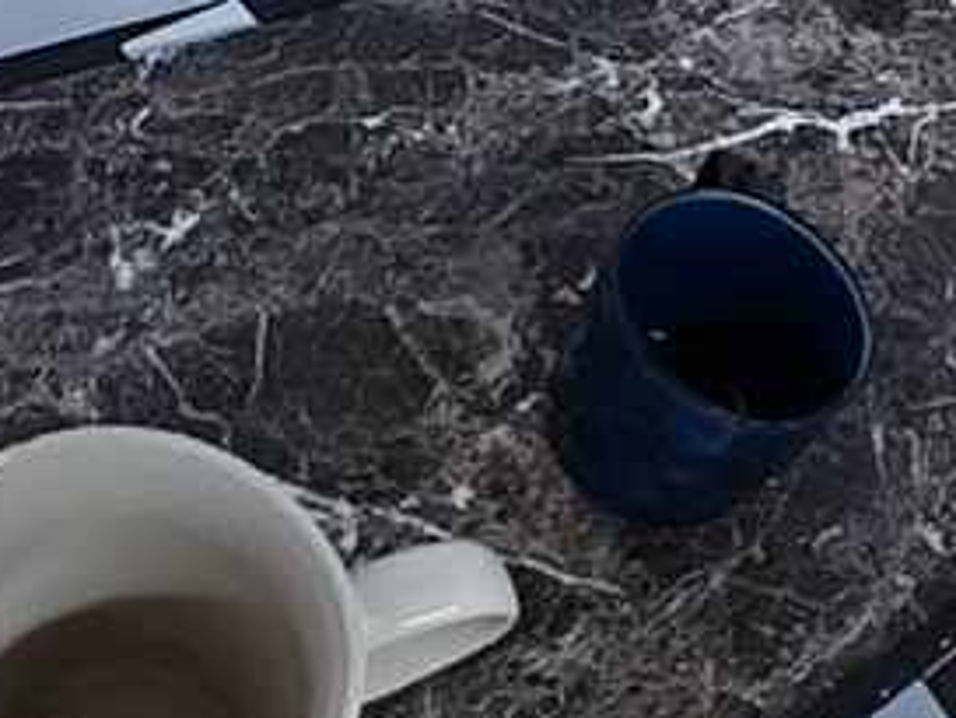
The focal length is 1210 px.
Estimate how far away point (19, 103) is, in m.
0.46
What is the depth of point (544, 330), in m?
0.44
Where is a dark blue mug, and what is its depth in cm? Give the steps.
Location: (719, 348)
Endpoints: (574, 478), (816, 235)
Span in the image = √((816 − 574)² + (478 − 235)²) = 343 px
Physical span ≈ 11.3 cm
Distance from the camera = focal length × physical span ÷ span in the image = 1210 × 11.3 ÷ 343 = 39.9 cm
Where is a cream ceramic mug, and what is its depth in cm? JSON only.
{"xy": [96, 516], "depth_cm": 25.1}
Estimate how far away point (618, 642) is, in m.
0.37
